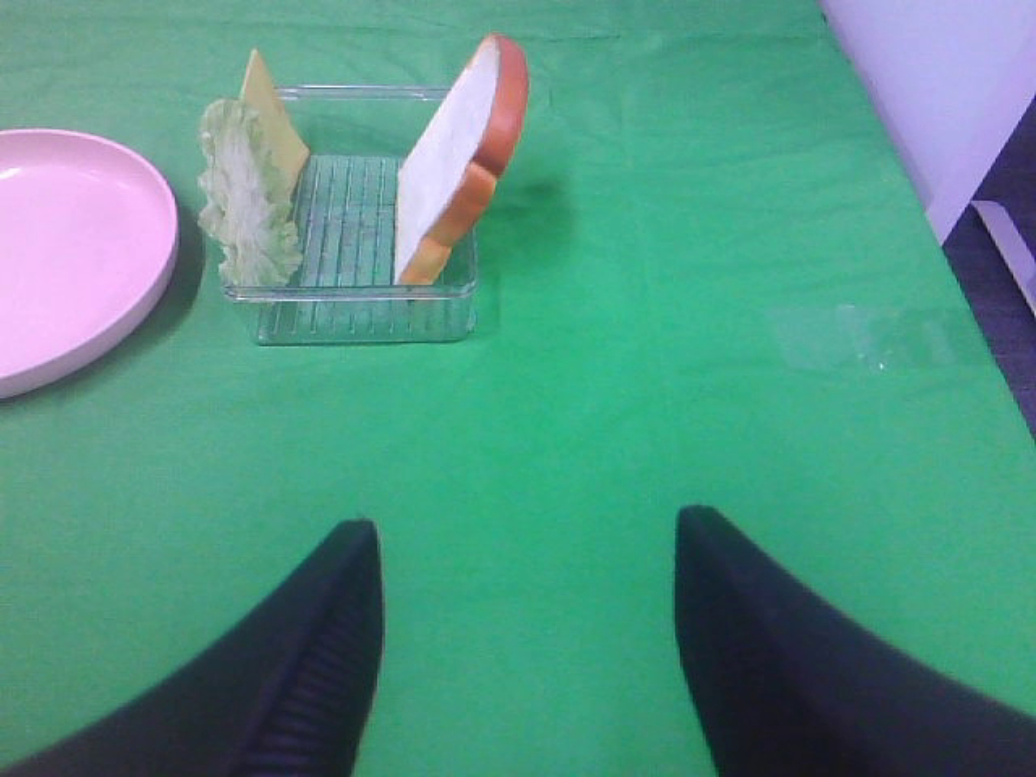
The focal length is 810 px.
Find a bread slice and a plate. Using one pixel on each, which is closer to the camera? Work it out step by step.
Bread slice: at (455, 165), depth ≈ 43.3 cm
Plate: at (88, 209), depth ≈ 50.2 cm
Comparison: 43.3 < 50.2
Closer: bread slice
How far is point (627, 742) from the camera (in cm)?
33.1
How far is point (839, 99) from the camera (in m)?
0.650
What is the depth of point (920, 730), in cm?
6.5
